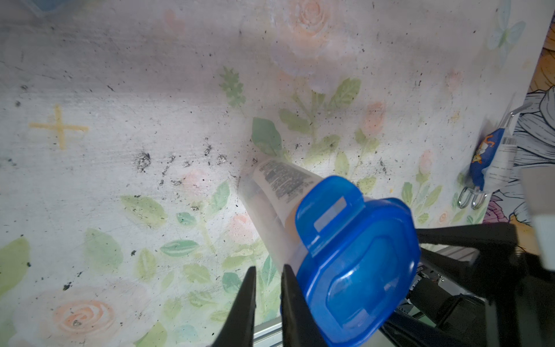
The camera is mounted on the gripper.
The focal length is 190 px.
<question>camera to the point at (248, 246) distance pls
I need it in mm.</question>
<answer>245</answer>
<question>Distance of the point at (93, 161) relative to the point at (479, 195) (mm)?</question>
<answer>708</answer>
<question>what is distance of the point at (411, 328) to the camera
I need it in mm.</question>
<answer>138</answer>
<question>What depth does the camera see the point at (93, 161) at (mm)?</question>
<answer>164</answer>
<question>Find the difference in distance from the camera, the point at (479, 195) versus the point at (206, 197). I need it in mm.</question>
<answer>250</answer>
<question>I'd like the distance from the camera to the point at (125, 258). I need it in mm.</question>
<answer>193</answer>
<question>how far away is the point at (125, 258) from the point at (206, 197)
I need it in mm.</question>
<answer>94</answer>
